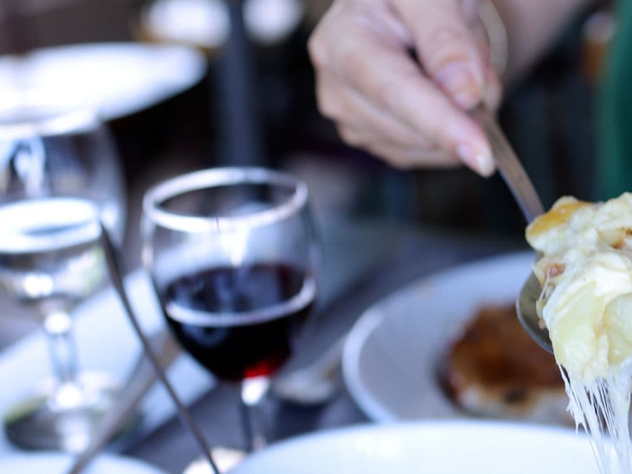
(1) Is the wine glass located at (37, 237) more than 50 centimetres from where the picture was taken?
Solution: Yes.
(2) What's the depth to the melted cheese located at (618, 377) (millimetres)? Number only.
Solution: 546
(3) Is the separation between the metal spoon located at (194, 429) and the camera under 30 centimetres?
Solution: No.
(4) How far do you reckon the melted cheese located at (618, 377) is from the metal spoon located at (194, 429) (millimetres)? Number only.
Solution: 170
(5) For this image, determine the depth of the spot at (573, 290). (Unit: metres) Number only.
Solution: 0.516
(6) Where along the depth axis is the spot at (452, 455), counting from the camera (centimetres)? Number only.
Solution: 62.4
